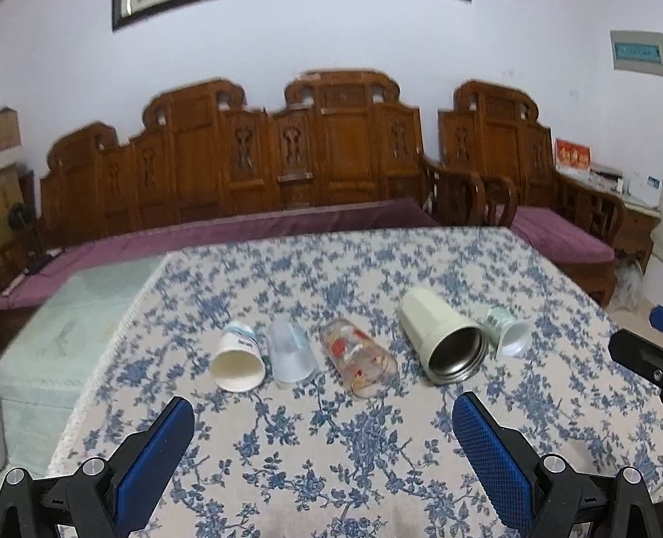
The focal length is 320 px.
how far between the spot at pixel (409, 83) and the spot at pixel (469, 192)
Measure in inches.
They're about 29.6 inches apart.
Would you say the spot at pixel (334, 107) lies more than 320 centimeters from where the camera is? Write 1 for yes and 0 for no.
0
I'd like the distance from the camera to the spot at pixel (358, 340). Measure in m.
That's 0.385 meters.
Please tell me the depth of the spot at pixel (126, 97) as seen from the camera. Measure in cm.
The depth is 123.1 centimeters.
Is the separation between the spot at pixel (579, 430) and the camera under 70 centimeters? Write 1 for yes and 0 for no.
1
